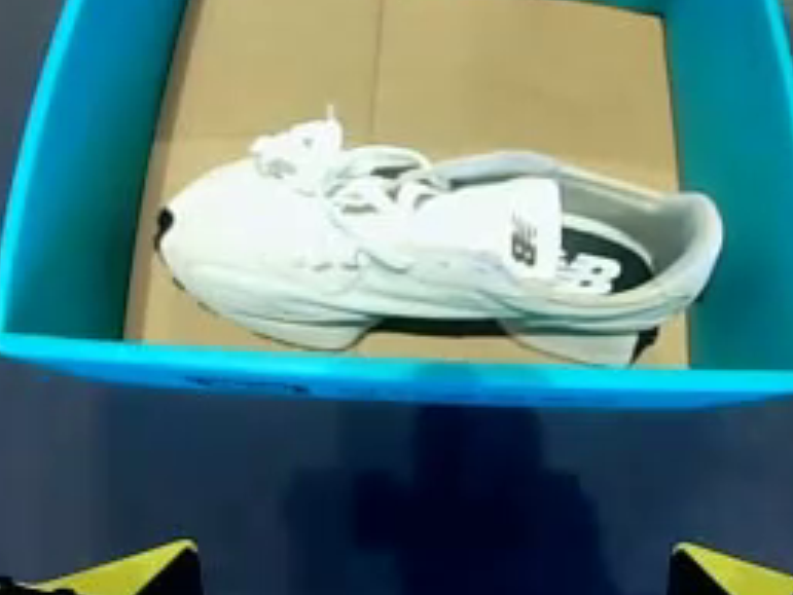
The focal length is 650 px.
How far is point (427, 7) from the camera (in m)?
0.420
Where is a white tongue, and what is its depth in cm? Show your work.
Location: (507, 217)
Edge pixels: (425, 205), (558, 232)
Apparent size = sqrt((558 - 425)^2 + (232 - 205)^2) = 136 px
Actual size ≈ 6.2 cm
Distance from the camera = focal length * actual size / apparent size = 650 * 6.2 / 136 = 29.6 cm
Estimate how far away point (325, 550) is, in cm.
35.8
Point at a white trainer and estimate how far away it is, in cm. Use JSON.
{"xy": [316, 242], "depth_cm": 29.9}
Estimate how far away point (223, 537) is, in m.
0.353
